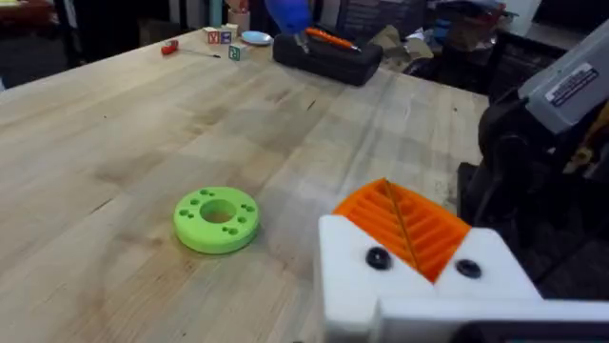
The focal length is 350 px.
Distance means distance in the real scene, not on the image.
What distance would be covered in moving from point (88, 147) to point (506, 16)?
2034 mm

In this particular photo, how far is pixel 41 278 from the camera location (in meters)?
0.301

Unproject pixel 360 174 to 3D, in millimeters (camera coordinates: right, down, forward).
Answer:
(85, 0, 507)

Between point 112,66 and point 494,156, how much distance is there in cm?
68.5

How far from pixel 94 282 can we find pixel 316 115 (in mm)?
445

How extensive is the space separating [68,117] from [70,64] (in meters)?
2.494

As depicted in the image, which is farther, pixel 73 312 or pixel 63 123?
pixel 63 123

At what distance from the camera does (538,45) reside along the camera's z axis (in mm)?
1532

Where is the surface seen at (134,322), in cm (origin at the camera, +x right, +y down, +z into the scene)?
(-13.6, 12.0, 28.2)

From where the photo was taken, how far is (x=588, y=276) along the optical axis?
1.409 meters

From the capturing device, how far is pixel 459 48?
174.2cm

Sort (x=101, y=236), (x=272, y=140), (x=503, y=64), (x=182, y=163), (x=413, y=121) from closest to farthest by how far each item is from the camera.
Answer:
(x=101, y=236) → (x=182, y=163) → (x=272, y=140) → (x=413, y=121) → (x=503, y=64)

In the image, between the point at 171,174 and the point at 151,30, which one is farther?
the point at 151,30

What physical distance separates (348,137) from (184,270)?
36.1 cm

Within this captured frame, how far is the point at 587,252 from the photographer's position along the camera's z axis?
1.528 meters

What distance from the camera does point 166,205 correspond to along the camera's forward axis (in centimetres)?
39.5

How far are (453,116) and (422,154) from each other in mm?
221

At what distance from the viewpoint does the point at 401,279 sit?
10.6cm

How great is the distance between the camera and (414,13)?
189.8cm

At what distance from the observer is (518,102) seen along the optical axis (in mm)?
380

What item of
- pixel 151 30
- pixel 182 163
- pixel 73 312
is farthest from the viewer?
pixel 151 30

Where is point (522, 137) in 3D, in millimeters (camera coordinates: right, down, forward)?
(246, -42, 386)
